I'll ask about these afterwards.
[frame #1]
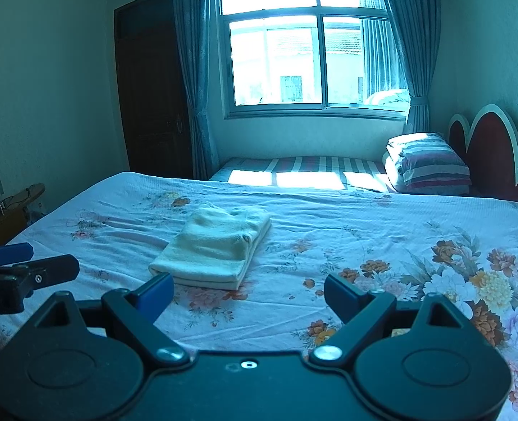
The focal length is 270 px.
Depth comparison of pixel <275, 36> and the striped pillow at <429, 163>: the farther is pixel <275, 36>.
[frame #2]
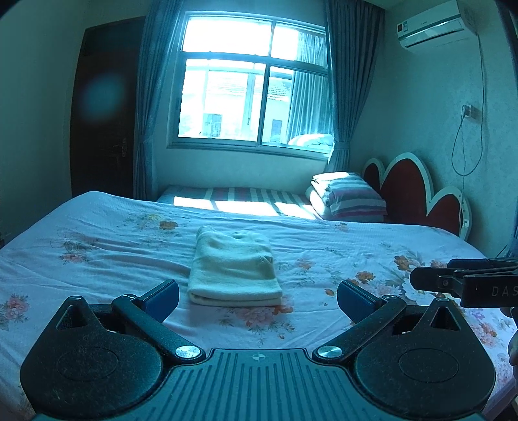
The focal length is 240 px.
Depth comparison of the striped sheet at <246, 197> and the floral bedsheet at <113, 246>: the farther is the striped sheet.
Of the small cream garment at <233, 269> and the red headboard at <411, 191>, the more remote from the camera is the red headboard.
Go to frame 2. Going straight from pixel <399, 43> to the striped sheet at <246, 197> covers 2.15 metres.
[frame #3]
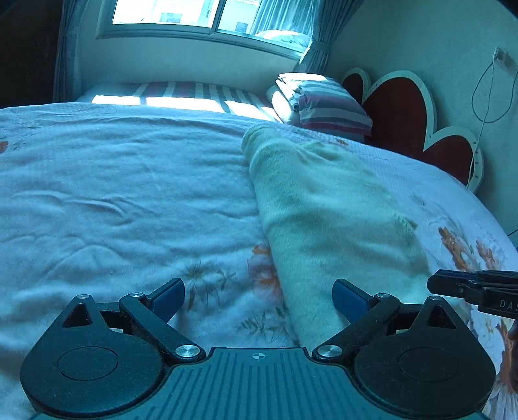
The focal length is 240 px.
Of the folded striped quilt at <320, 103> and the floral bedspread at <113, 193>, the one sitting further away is the folded striped quilt.
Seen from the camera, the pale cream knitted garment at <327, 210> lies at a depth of 0.20 metres.
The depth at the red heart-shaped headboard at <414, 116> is 1.12 metres.
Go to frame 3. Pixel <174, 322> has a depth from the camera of 0.13 metres.
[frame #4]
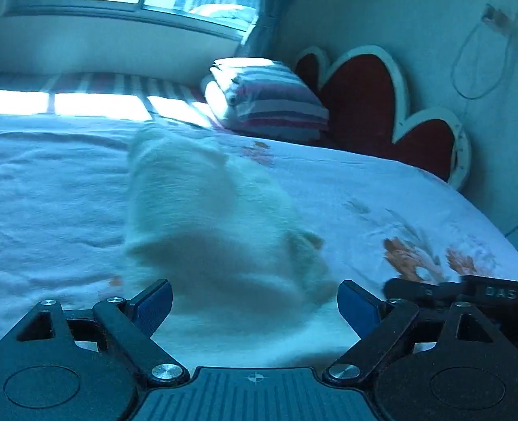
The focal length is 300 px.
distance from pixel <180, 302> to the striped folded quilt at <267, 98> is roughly 1.26 metres
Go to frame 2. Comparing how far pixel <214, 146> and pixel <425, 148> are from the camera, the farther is pixel <214, 146>.
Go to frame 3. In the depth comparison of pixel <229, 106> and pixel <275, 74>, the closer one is pixel <229, 106>.
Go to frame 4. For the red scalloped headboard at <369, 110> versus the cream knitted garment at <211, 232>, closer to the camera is the cream knitted garment.
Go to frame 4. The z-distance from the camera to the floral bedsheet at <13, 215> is 0.21 metres.
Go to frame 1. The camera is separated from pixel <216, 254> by 0.52 metres.
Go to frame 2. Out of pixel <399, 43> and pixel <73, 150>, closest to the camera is pixel <399, 43>.
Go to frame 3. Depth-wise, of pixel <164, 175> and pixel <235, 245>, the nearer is pixel <235, 245>.
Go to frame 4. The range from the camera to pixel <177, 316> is 0.20 metres.
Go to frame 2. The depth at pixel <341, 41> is 1.78 metres.
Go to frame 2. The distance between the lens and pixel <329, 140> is 2.36 metres.
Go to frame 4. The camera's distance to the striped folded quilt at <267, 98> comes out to 1.32 metres.
